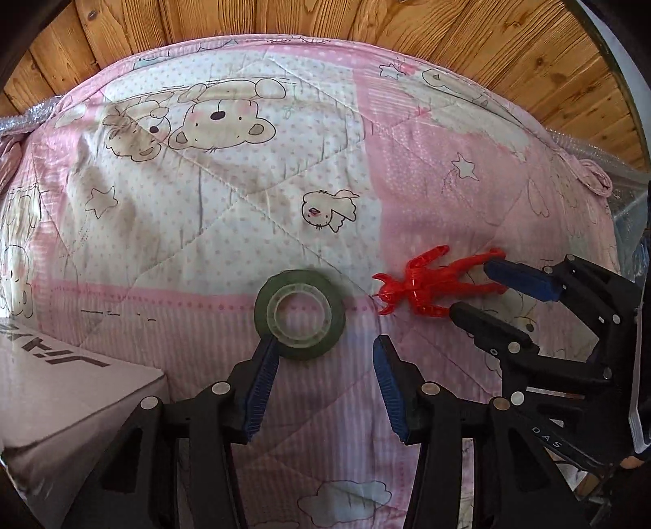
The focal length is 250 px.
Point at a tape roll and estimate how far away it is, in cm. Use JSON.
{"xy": [290, 281], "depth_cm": 13.3}
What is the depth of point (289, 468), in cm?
11.7
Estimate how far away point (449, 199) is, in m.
0.17
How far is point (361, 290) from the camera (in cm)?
14.1
